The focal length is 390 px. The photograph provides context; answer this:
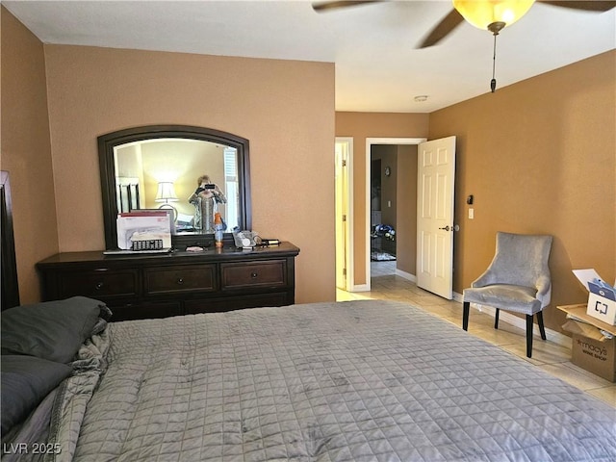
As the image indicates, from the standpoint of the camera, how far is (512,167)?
3.96 meters

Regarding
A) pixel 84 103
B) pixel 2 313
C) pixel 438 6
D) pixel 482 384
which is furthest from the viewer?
pixel 84 103

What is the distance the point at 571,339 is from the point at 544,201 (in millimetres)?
1231

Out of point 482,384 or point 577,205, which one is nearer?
point 482,384

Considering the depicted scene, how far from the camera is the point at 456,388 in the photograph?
1.25 m

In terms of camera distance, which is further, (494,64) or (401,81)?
(401,81)

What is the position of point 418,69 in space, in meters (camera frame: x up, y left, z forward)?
(1.42, -0.97, 3.44)

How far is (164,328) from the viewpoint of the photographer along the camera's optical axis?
1.86 metres

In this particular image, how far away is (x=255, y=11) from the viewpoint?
2.28 meters

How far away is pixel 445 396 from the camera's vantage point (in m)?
1.20

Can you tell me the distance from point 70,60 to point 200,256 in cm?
170

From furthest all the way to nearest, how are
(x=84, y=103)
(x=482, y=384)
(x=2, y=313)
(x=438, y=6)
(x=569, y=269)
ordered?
(x=569, y=269) → (x=84, y=103) → (x=438, y=6) → (x=2, y=313) → (x=482, y=384)

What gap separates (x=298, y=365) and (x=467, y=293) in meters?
2.64

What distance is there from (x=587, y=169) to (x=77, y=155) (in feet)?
13.0

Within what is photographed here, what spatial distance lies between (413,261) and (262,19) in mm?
4358

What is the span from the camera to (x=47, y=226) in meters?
2.69

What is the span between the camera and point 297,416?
1.12 meters

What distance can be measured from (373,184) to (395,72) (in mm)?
5664

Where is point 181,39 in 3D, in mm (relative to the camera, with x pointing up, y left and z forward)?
(1331, 882, 2717)

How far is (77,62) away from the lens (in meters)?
2.81

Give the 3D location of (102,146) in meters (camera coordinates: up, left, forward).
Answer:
(0.62, 1.52, 2.89)

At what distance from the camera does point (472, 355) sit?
4.91 ft

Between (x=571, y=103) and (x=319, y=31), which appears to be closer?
(x=319, y=31)
